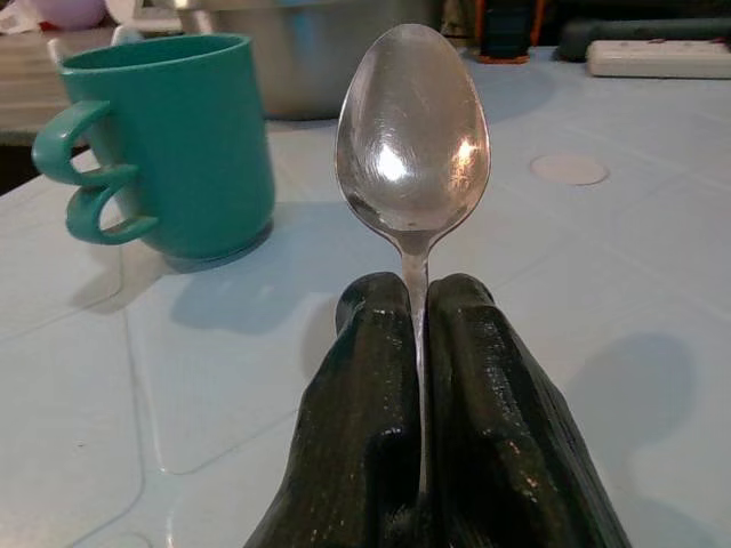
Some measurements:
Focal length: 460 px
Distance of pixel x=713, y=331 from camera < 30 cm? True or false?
True.
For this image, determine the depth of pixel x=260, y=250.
23.6 cm.
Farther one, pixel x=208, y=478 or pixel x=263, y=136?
Pixel x=263, y=136.
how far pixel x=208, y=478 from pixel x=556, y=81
46.1 cm.
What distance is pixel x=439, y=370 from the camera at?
7.2 cm.
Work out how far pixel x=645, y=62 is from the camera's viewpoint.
43.6 cm.
